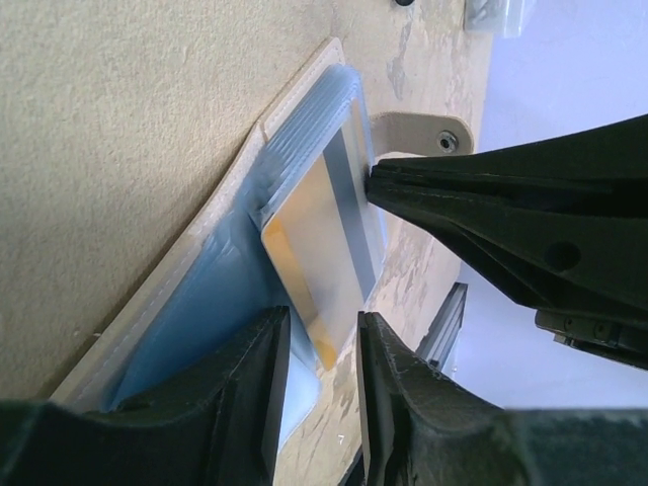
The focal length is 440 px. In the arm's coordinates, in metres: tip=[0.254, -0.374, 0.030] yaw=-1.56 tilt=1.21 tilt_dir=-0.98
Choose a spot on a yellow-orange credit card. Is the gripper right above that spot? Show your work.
Yellow-orange credit card: at (319, 243)
Where the gripper would land: (321, 317)
Error right in the image ≈ 0.006 m
Error up in the image ≈ 0.024 m
Image right, in the arm's axes = (cos(yaw), sin(yaw)) = (cos(-1.56), sin(-1.56)) = (0.011, -1.000)
Image up, in the arm's axes = (-sin(yaw), cos(yaw)) = (1.000, 0.011)
Move = error right × image right + error up × image up = 0.006 × (0.011, -1.000) + 0.024 × (1.000, 0.011) = (0.024, -0.006) m
New position = tip + move = (0.254, -0.374) + (0.024, -0.006) = (0.278, -0.380) m
Length of the move = √(0.024² + (-0.006)²) = 0.025 m
Lined up (within 0.02 m)? 0.025 ≥ 0.02, so no
